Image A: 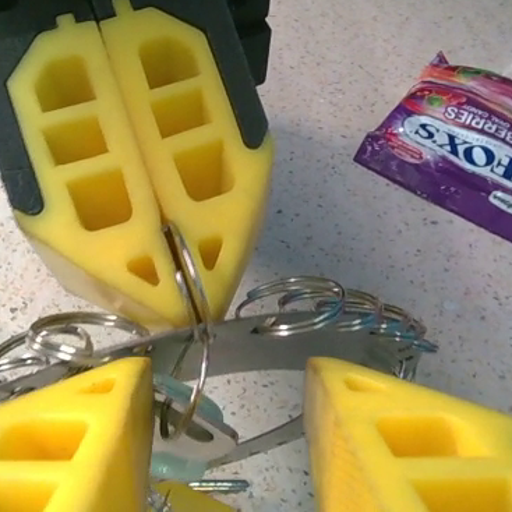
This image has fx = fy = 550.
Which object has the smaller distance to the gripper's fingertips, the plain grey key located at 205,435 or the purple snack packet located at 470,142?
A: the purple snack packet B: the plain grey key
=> B
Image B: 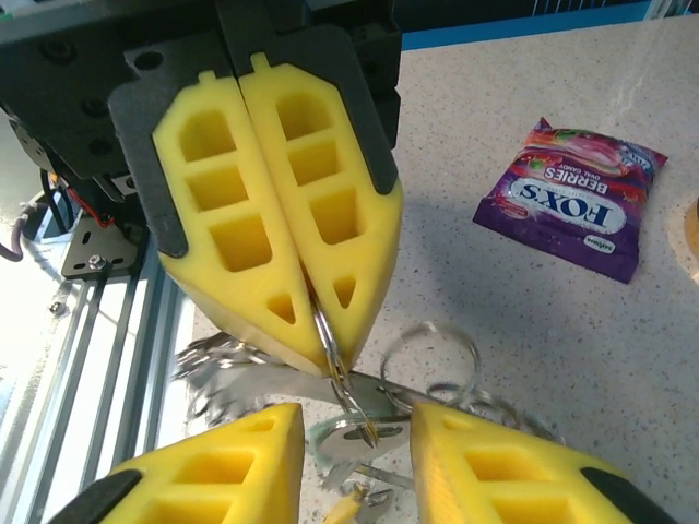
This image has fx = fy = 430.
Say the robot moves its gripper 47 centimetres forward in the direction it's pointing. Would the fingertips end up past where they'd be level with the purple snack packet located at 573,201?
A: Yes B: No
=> A
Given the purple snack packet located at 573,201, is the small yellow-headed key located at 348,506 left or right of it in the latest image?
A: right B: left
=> B
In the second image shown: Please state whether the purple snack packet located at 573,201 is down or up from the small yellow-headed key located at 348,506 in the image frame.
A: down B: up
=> B
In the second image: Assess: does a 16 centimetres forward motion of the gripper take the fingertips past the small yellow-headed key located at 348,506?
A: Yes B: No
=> A
